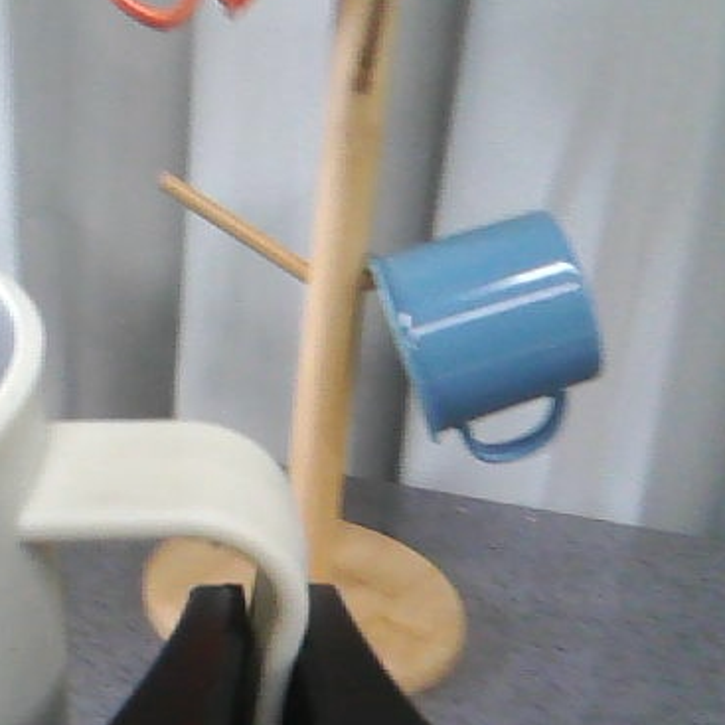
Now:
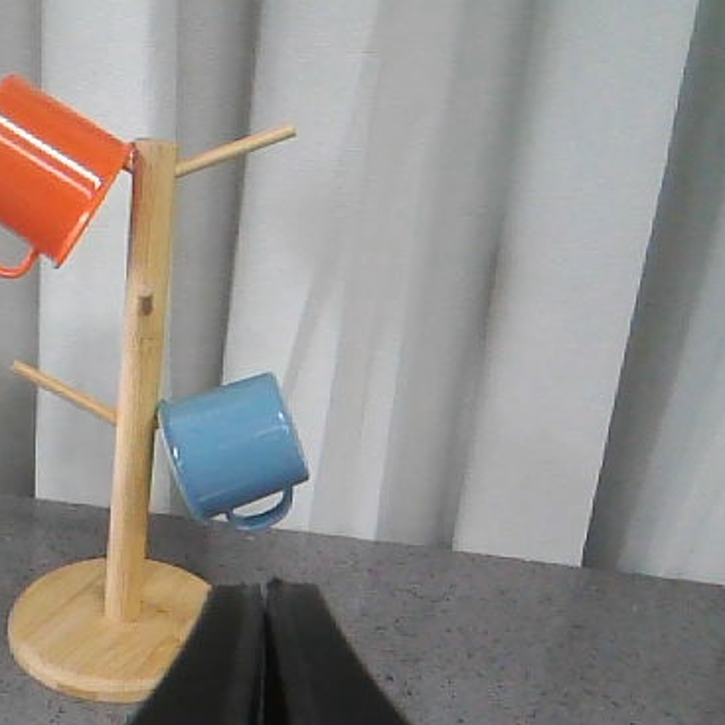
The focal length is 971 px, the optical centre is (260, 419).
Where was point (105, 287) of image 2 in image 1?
[283, 151]
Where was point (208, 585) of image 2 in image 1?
[420, 556]
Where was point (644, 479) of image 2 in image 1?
out of view
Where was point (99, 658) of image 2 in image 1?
hidden
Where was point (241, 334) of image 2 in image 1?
[465, 222]
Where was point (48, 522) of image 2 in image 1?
hidden
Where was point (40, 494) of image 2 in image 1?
hidden
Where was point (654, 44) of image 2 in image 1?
out of view
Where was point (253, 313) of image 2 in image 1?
[485, 188]
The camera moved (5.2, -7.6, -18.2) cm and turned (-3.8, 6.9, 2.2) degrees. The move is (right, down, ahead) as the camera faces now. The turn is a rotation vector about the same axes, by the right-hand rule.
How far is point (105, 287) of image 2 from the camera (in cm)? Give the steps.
Same point in image 1: (283, 151)
Lens distortion: small
With the camera's turn undone = (283, 151) rotated by (3.8, -6.9, -2.2) degrees = (153, 80)
Disparity in y = 80 - 287 = -207 px
Pixels from centre = 80 - 419 = -339 px
Depth = (focal length * move down - pixels from centre * move ahead) / disparity = (971 * (-7.6) - (-339) * (-18.2)) / (-207) = (-7379.6 - 6169.8) / (-207) = -13549.4 / (-207) = 65.5 cm
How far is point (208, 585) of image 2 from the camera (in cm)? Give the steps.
Same point in image 1: (420, 556)
Lens distortion: small
With the camera's turn undone = (420, 556) rotated by (3.8, -6.9, -2.2) degrees = (305, 486)
Disparity in y = 486 - 585 = -99 px
Pixels from centre = 486 - 419 = 67 px
Depth = (focal length * move down - pixels from centre * move ahead) / disparity = (971 * (-7.6) - 67 * (-18.2)) / (-99) = (-7379.6 - (-1219.4)) / (-99) = -6160.2 / (-99) = 62.2 cm
